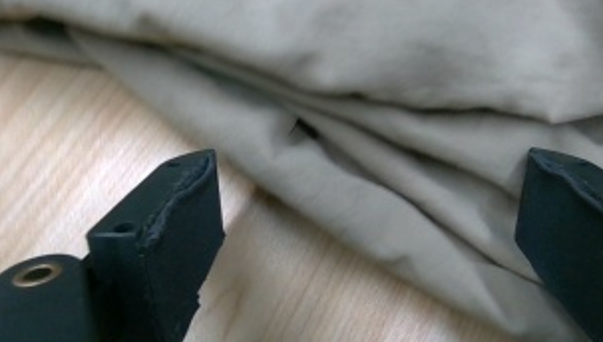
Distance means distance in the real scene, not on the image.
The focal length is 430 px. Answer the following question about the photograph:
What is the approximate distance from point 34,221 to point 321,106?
76 millimetres

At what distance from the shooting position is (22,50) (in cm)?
11.4

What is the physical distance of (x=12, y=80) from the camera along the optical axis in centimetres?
12.6

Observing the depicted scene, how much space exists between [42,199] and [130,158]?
24mm

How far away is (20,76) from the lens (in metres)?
0.12

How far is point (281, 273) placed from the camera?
3.95 inches

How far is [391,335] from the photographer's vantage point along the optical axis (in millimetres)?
92

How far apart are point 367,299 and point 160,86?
6.7 cm

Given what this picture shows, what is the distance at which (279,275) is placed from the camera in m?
0.10

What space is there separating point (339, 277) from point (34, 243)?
0.07 m

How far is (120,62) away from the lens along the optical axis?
105 millimetres

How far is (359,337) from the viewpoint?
93 mm

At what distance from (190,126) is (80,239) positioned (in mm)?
40

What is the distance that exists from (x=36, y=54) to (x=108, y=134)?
0.081ft

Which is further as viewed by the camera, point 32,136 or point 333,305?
point 32,136

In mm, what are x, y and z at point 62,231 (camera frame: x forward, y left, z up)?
(109, 57, -15)

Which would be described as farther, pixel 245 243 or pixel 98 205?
pixel 98 205

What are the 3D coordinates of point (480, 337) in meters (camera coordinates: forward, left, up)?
(0.076, -0.033, -0.031)

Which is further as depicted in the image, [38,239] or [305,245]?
[38,239]

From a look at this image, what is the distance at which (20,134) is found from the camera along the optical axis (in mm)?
123

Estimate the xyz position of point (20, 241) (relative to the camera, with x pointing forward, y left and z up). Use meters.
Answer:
(0.109, 0.067, -0.017)
